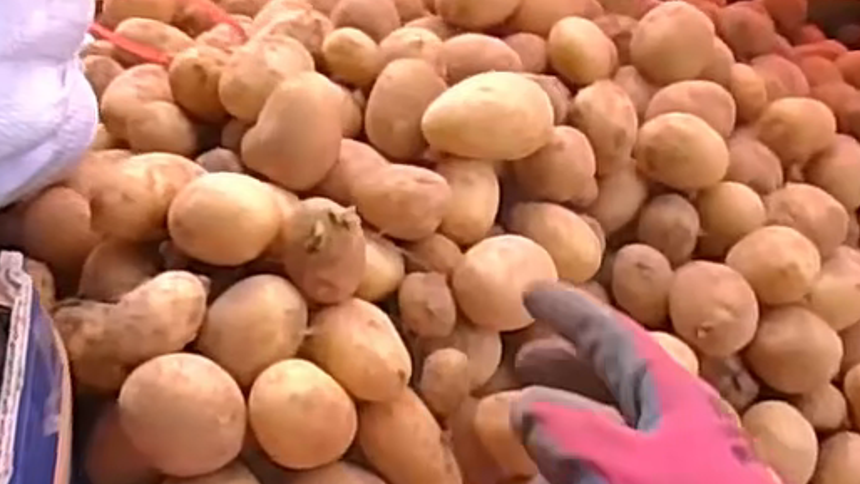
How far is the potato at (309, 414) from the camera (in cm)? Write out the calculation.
Edge pixels: (302, 359), (302, 470)
True span ≈ 4.8 cm
Span in pixels = 470 − 359 = 111 px
Focal length ≈ 1020 px
Depth = focal length × true span ÷ span in pixels = 1020 × 4.8 ÷ 111 = 44.1 cm
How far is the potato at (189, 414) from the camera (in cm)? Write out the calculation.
Edge pixels: (117, 413), (246, 413)
True span ≈ 5.3 cm
Span in pixels = 246 − 117 = 129 px
Depth = focal length × true span ÷ span in pixels = 1020 × 5.3 ÷ 129 = 41.9 cm
